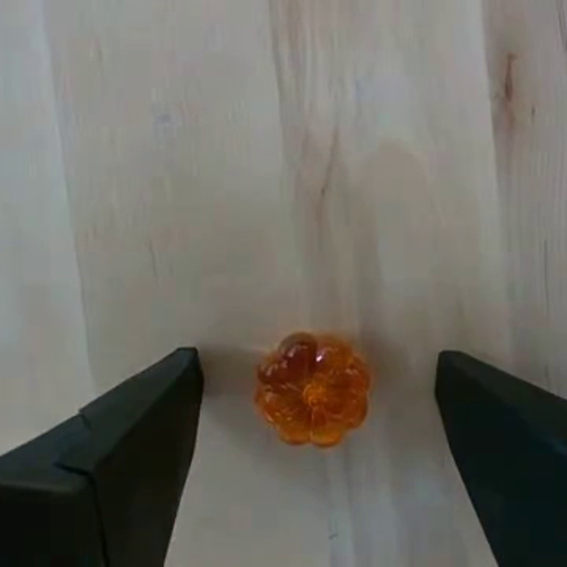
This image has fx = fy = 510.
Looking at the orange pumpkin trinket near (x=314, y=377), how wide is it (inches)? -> I'd estimate 0.8 in.
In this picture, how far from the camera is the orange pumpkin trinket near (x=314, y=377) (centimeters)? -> Roughly 10.0 cm.
